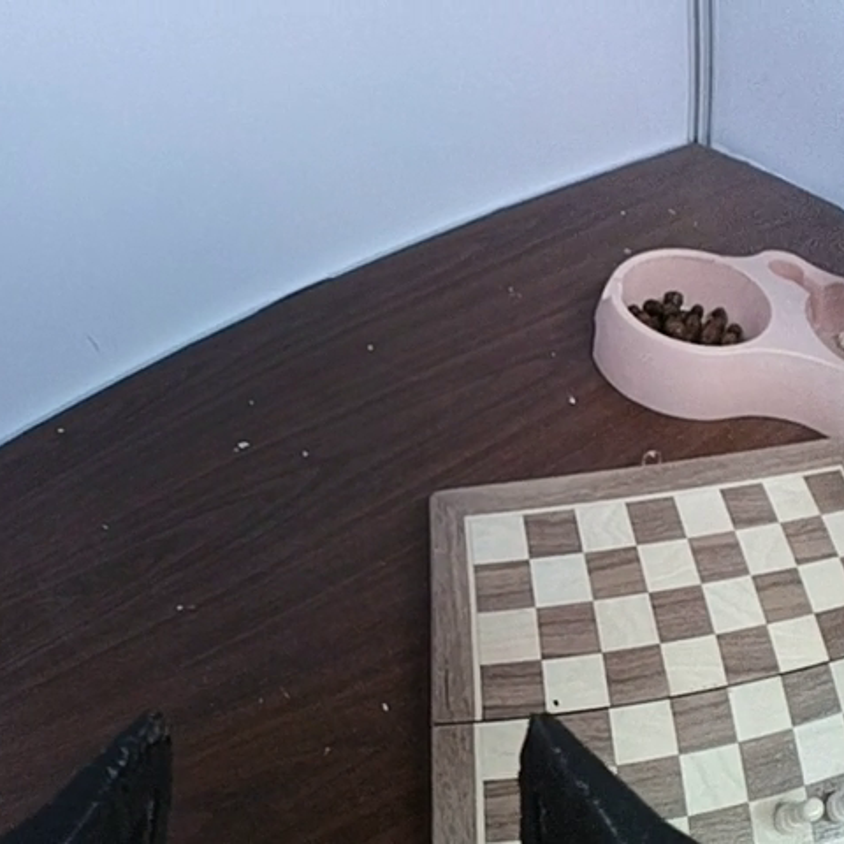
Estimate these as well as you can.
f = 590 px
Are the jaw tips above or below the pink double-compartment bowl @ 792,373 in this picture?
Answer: In the picture, the jaw tips are below the pink double-compartment bowl @ 792,373.
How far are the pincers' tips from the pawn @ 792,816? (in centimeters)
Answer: The gap is 24.4 centimeters.
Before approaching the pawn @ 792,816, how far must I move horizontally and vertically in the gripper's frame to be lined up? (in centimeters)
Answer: Move 19.9 centimeters to the right and 13.8 centimeters down.
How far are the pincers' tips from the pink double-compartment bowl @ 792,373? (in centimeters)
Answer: The gap is 39.7 centimeters.
